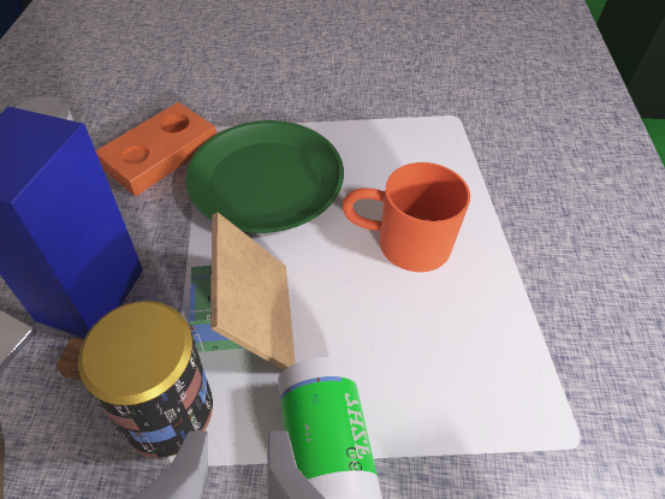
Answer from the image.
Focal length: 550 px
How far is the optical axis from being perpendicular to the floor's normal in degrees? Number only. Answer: 53
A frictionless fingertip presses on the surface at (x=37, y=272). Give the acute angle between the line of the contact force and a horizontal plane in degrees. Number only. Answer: 0
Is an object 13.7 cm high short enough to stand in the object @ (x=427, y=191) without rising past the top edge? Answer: no
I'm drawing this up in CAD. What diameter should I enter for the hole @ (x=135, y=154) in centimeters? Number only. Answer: 3.0
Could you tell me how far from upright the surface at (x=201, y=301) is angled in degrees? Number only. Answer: 90
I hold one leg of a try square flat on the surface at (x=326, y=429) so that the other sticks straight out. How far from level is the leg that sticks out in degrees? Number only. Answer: 87
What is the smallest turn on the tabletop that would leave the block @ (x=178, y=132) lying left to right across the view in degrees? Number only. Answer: 49
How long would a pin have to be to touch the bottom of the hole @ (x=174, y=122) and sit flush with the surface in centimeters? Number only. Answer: 2.2
